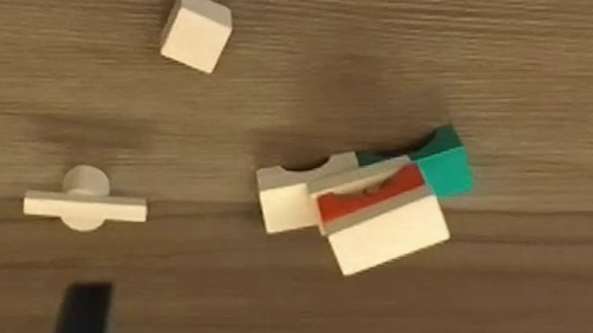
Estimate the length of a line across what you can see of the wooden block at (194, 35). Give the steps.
Physical span ≈ 3.7 cm
Endpoints: (183, 63), (210, 0)
Span in pixels = √((210 - 183)² + (63 - 0)²) = 69 px
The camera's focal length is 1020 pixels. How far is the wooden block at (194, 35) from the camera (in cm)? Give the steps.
Distance from the camera = focal length × physical span / span in pixels = 1020 × 3.7 / 69 = 54.7 cm
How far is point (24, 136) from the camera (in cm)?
59.9
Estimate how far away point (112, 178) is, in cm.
61.4
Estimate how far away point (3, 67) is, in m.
0.579
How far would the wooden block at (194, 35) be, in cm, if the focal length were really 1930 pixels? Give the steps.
Distance from the camera = focal length × physical span / span in pixels = 1930 × 3.7 / 69 = 103.5 cm
